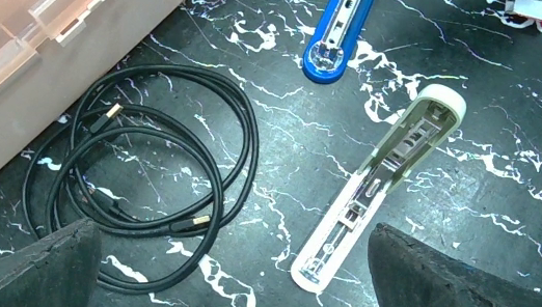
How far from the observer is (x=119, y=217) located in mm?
348

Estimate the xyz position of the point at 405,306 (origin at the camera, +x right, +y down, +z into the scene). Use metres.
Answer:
(0.035, 0.040, 0.117)

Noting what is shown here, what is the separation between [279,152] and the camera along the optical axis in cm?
36.9

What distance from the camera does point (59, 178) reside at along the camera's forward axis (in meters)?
0.335

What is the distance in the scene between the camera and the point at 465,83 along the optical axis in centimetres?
39.0

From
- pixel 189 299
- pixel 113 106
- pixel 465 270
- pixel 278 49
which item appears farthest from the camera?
pixel 278 49

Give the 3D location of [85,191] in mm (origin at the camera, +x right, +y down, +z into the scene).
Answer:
(-146, 30, 342)

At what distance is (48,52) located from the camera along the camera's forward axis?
0.940 ft

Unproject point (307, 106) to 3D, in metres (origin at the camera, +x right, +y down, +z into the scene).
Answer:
(0.030, -0.039, 0.380)

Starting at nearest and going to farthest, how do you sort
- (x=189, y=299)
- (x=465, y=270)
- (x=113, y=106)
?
(x=465, y=270) < (x=189, y=299) < (x=113, y=106)

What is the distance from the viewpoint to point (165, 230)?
1.114ft

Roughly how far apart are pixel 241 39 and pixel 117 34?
0.106m

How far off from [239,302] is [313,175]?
4.52 inches

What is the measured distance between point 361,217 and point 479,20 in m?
0.210

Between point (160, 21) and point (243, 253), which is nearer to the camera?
point (243, 253)

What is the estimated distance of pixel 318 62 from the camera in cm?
38.1

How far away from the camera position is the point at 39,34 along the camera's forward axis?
26.7 cm

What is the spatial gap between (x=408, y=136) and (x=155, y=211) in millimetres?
198

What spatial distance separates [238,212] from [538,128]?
0.835ft

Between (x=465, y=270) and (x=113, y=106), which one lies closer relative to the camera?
(x=465, y=270)

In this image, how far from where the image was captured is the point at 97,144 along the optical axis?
36.5 cm

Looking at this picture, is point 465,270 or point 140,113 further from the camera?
point 140,113

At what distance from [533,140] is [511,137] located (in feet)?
0.057
